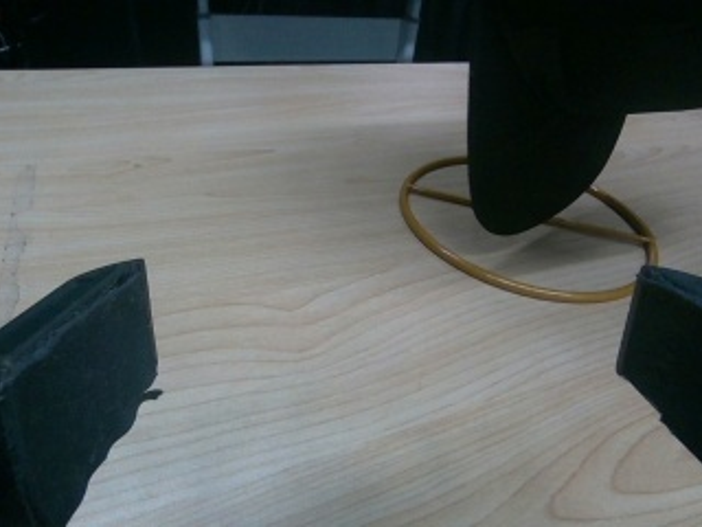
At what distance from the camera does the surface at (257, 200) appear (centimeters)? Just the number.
29.1
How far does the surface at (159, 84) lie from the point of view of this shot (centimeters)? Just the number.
43.1
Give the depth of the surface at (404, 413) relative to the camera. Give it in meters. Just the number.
0.184
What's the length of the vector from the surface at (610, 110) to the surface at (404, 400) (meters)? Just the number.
0.152
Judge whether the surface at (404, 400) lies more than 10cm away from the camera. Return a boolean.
True
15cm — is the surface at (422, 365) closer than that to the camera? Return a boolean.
False
